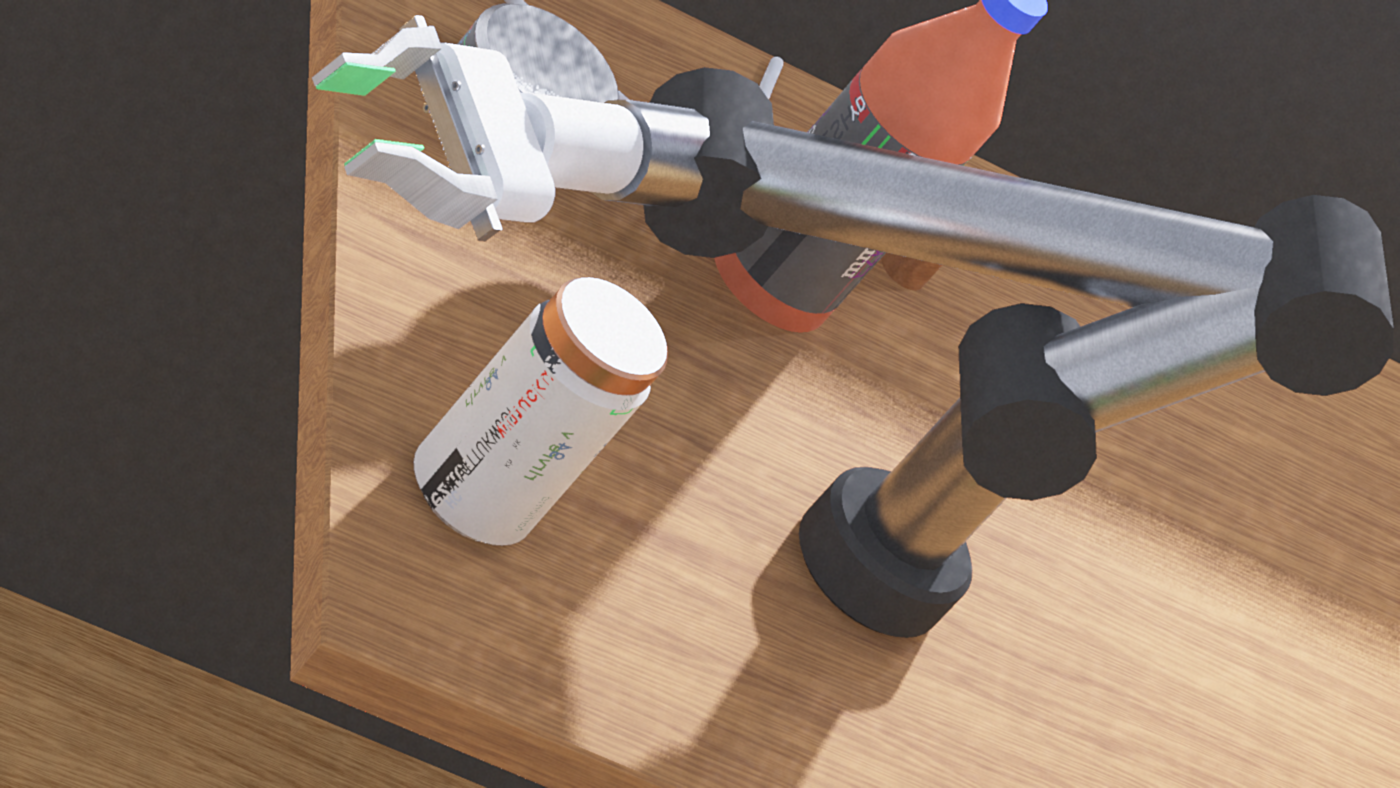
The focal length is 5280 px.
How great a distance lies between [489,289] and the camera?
253.2 cm

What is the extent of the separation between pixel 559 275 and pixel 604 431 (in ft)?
0.76

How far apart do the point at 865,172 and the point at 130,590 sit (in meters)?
1.09

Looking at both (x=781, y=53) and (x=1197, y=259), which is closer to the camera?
(x=1197, y=259)

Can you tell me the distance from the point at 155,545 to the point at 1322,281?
1.24 metres

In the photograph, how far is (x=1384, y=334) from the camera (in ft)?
7.90

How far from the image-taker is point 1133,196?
3272 mm

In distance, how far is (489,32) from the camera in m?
2.61

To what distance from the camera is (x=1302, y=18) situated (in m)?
3.18

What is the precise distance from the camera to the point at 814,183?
2.52 metres

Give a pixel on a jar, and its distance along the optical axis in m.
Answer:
(540, 411), 2.344 m

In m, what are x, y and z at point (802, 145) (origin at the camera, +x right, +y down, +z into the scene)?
(0.049, -0.119, 2.528)

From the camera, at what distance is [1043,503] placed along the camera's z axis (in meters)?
2.69

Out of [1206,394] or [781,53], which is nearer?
[1206,394]

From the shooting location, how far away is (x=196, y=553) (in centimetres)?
345.6

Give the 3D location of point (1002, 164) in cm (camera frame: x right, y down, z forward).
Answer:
(18.6, -14.1, 325.0)

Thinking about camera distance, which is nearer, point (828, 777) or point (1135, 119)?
point (828, 777)

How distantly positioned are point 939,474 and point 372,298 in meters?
0.28
